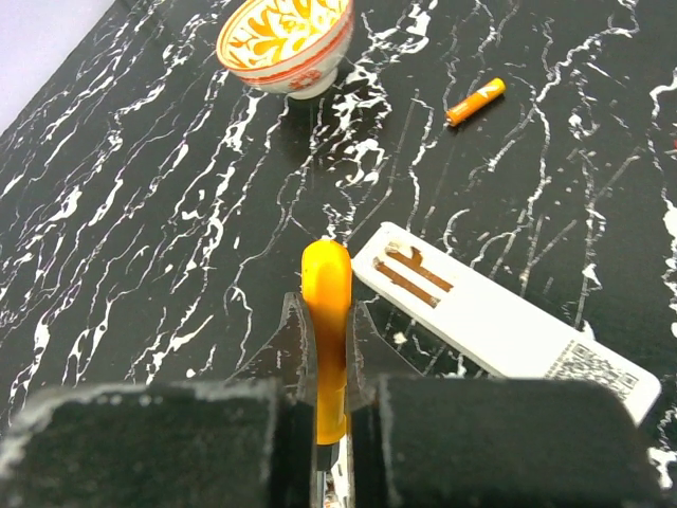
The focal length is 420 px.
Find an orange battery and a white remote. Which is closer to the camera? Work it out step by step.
Orange battery: pixel (467, 108), depth ≈ 27.7 cm
White remote: pixel (513, 339), depth ≈ 18.7 cm
Depths: 18.7 < 27.7
Closer to the camera: white remote
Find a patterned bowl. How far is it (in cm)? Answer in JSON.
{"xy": [280, 29], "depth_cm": 36.3}
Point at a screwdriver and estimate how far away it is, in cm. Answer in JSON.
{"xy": [325, 261], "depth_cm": 13.1}
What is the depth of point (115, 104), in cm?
47.0
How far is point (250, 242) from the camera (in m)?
0.297
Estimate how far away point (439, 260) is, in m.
0.220
